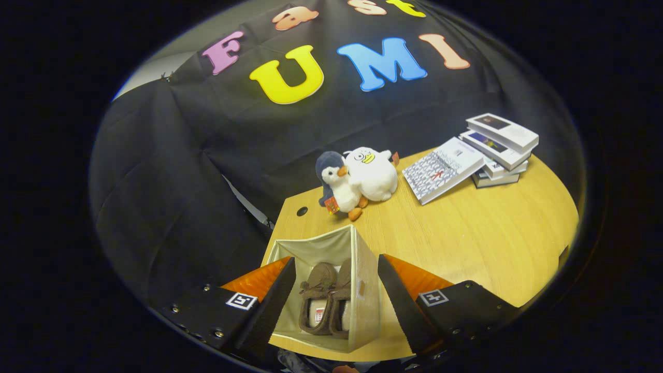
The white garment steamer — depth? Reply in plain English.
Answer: No white garment steamer in view, so I can't say.
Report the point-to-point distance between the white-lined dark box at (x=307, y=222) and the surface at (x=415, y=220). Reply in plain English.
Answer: I don't see a white-lined dark box.
